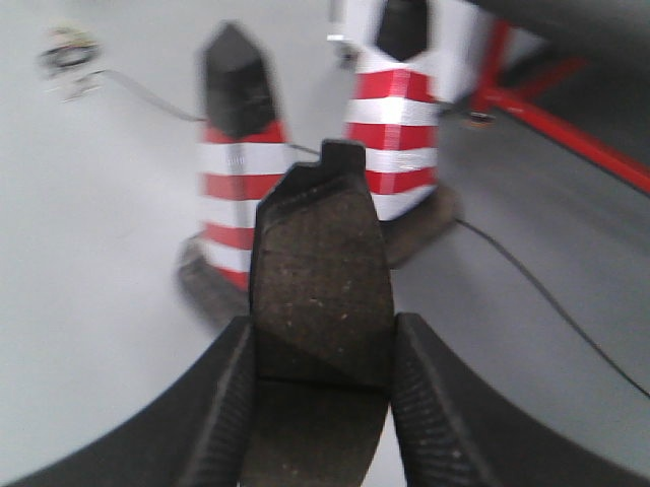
### Does the camera see the point at 349,274 from a shorter distance than the point at 408,84? (yes/no)
Yes

### Does the camera see the point at 412,181 from a shorter distance than the point at 90,23? (yes/no)
Yes

### Does the camera see the point at 256,73 from a shorter distance than the point at 139,282? (yes/no)
Yes

### In this picture, how far from the camera is the point at 148,241?
1.29 m

### how far between the point at 408,84 and the point at 139,282
0.77 m

